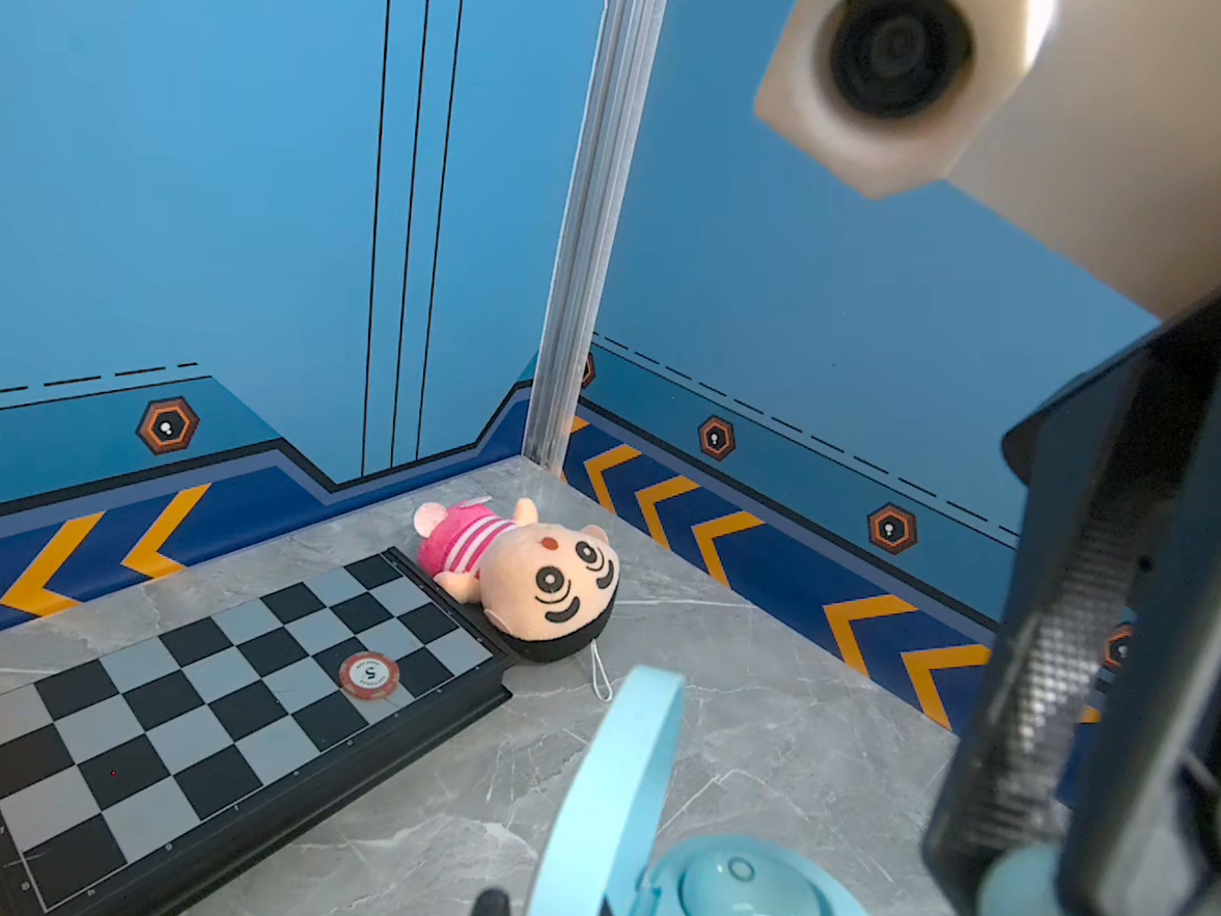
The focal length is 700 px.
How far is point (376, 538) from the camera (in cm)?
66.5
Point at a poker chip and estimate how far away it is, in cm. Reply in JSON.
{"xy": [369, 677], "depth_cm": 47.4}
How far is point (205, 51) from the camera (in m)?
0.455
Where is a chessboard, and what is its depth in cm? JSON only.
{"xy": [134, 777], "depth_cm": 38.4}
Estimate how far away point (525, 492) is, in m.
0.801
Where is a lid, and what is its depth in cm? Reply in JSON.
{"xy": [611, 815], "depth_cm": 8.8}
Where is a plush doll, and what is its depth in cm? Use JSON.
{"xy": [542, 574], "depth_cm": 53.5}
